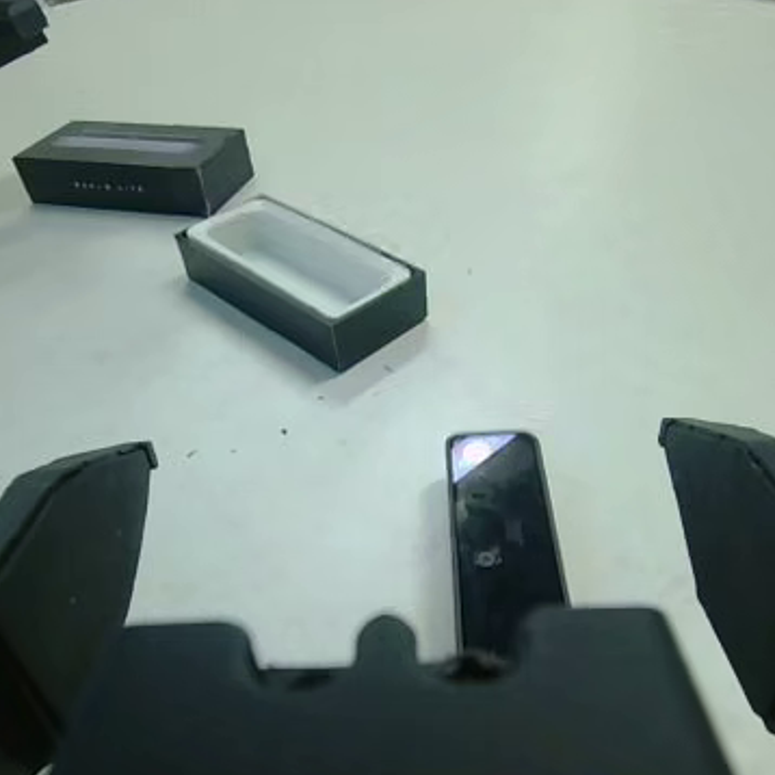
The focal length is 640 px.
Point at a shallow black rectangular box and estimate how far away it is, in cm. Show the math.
Position in the image: (180, 169)
Opposite edges: (13, 161), (251, 173)
Apparent size = √((251 − 13)² + (173 − 161)²) = 238 px
True size ≈ 12.4 cm
Distance from the camera = focal length × true size ÷ apparent size = 640 × 12.4 ÷ 238 = 33.3 cm
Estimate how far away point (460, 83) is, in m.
0.442
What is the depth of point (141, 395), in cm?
23.4
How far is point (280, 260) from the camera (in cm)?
28.6
